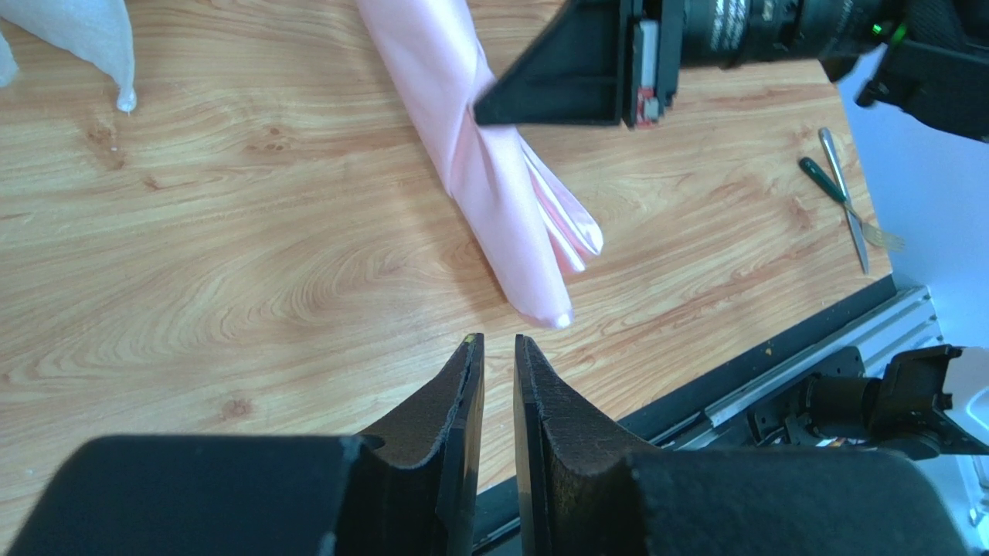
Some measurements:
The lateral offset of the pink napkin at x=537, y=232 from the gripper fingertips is 2.2 centimeters to the right.
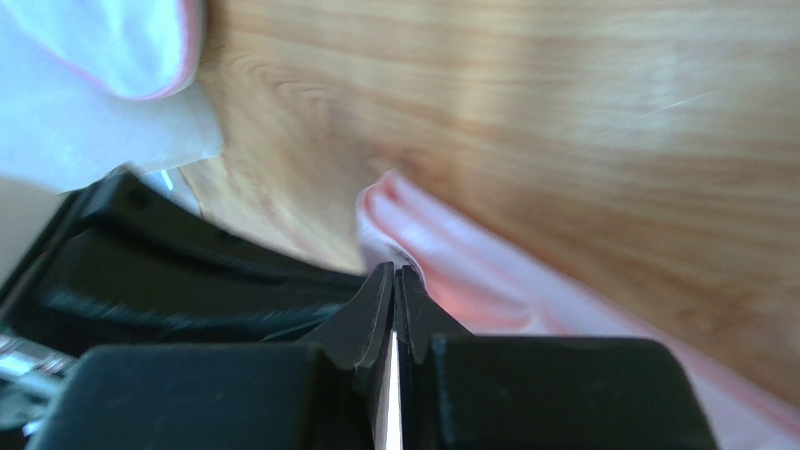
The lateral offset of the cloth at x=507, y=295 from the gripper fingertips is 3.7 centimeters to the right.
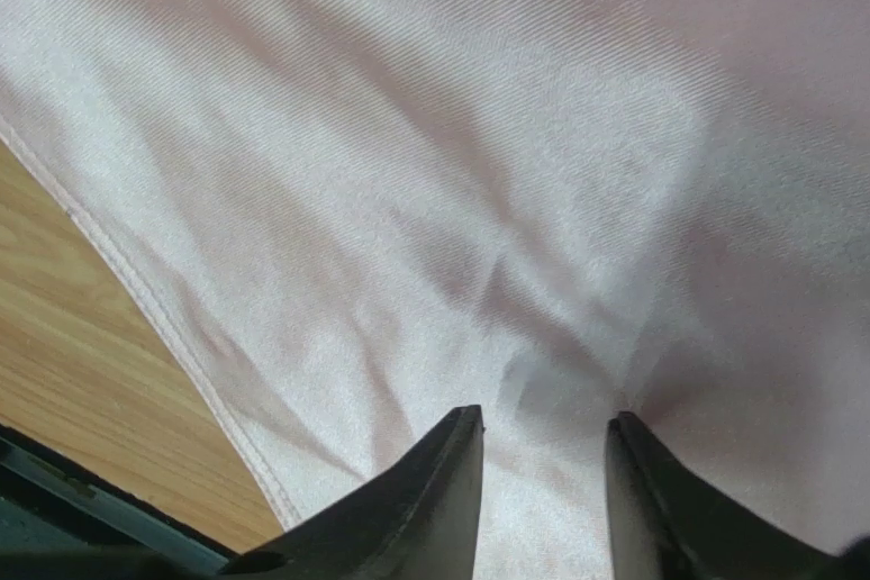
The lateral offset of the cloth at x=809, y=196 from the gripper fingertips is 4.5 centimeters to the right.
